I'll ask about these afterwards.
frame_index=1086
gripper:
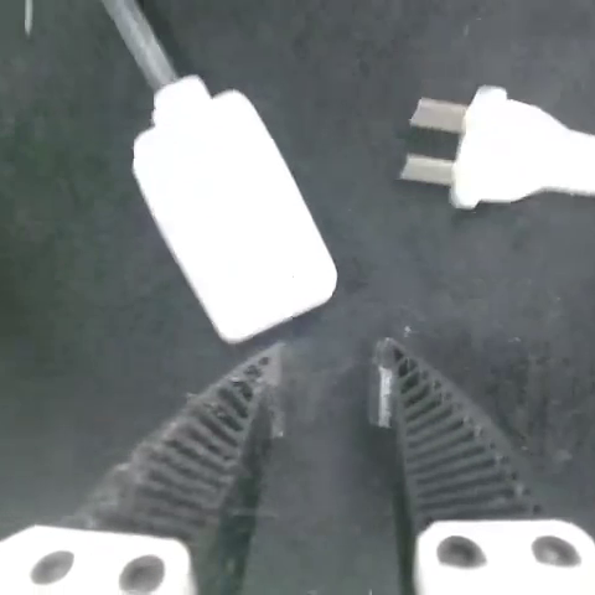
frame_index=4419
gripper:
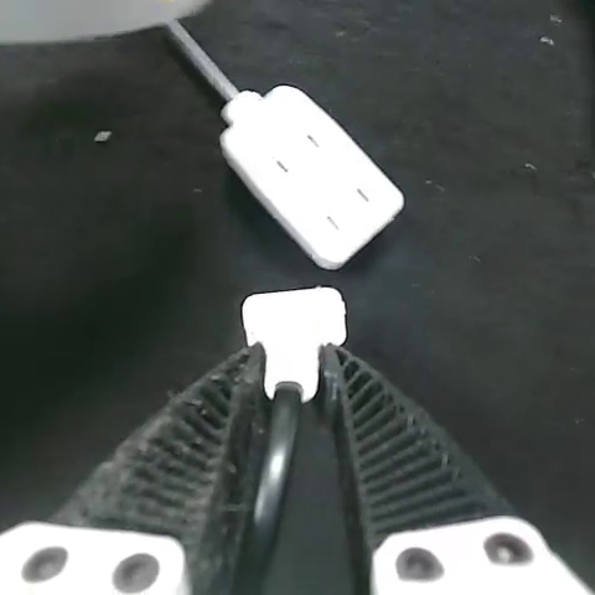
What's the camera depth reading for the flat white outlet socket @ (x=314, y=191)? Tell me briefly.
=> Around 161 mm.
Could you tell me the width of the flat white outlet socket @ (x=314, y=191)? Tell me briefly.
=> 32 mm, roughly.
